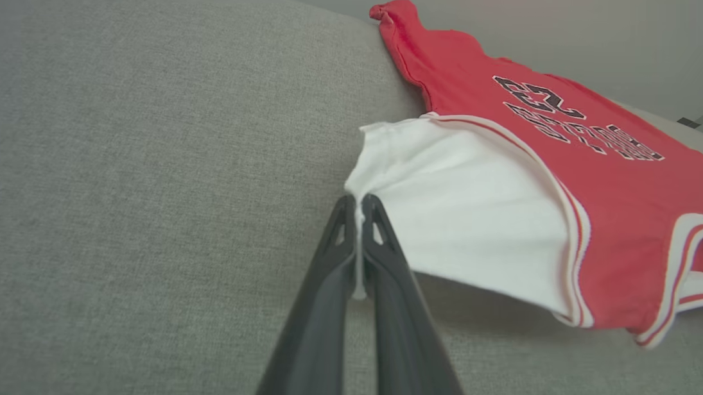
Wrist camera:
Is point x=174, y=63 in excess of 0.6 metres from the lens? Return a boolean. false
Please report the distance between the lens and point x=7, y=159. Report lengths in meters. About 0.166 metres.
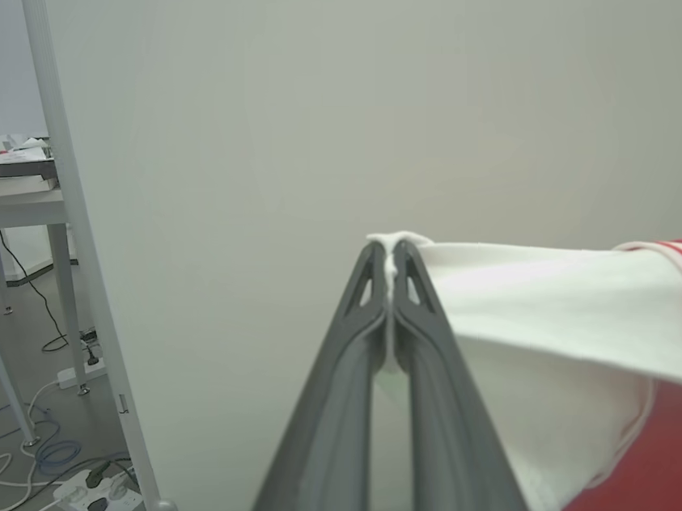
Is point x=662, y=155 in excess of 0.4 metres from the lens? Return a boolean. true
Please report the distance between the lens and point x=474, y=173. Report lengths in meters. About 0.518 metres.
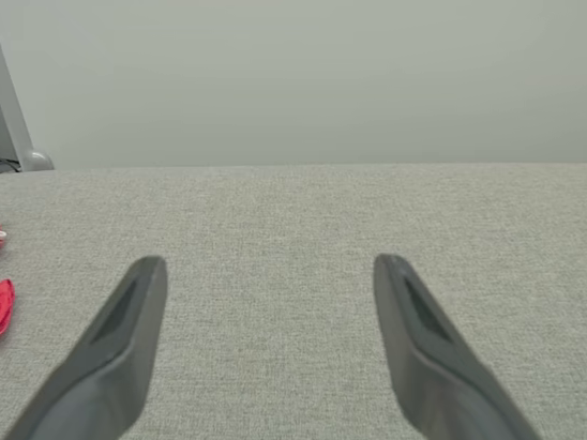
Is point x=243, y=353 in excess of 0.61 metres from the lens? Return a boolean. false
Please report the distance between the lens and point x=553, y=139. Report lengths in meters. About 0.688 metres.
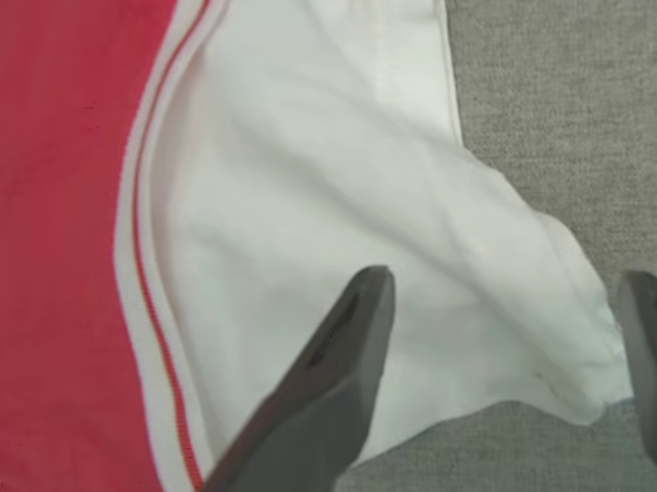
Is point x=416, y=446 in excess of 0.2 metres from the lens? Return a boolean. false
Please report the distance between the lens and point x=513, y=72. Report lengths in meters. About 0.144 metres.
